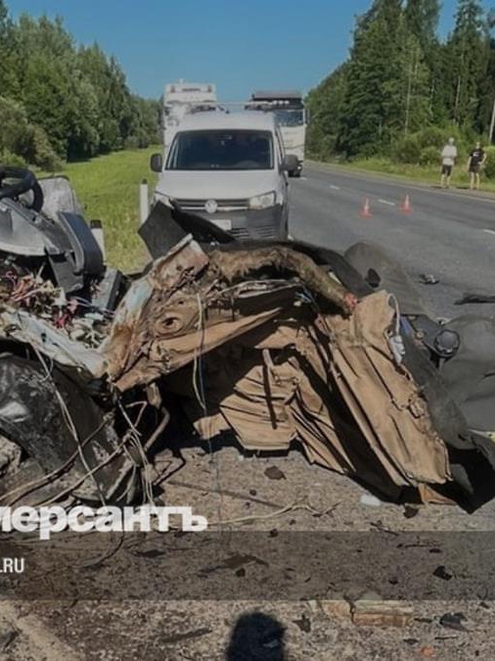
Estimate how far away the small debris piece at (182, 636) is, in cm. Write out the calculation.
Edges: (160, 642), (209, 629)
Physical size ≈ 20.8 cm
Size in the image = √((209 − 160)² + (642 − 629)²) = 51 px
Focal length ≈ 780 px
Distance = focal length × physical size / size in the image = 780 × 20.8 / 51 = 318.1 cm
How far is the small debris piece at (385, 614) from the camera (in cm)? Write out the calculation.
Edges: (350, 612), (413, 614)
Physical size ≈ 25.8 cm
Size in the image = √((413 − 350)² + (614 − 612)²) = 63 px
Distance = focal length × physical size / size in the image = 780 × 25.8 / 63 = 319.4 cm
